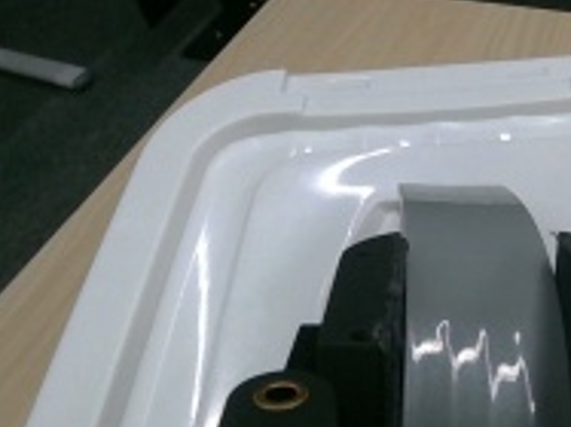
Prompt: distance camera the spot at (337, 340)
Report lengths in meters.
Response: It's about 0.072 m away.

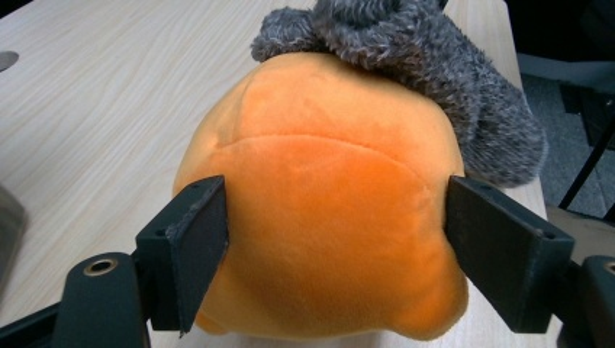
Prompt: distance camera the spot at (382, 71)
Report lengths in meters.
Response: It's about 0.101 m away.

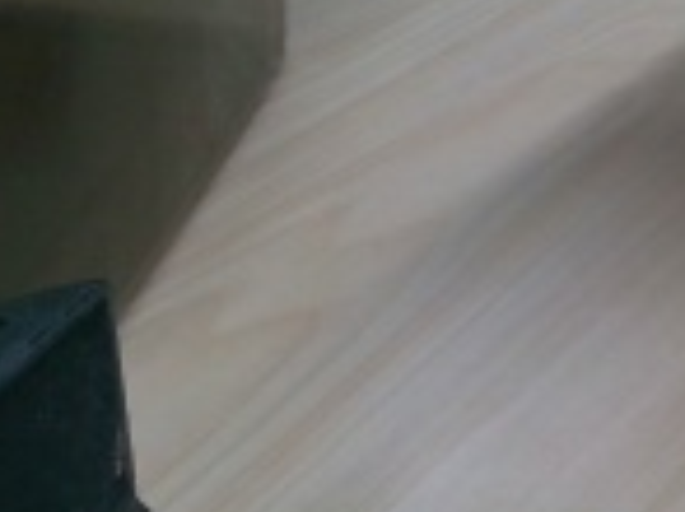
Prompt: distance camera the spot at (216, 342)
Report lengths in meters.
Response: It's about 0.227 m away.

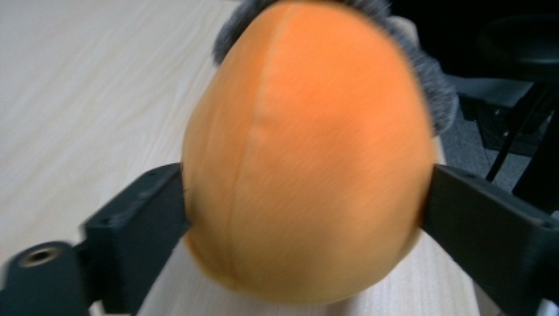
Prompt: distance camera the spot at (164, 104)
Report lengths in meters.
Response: It's about 0.249 m away.

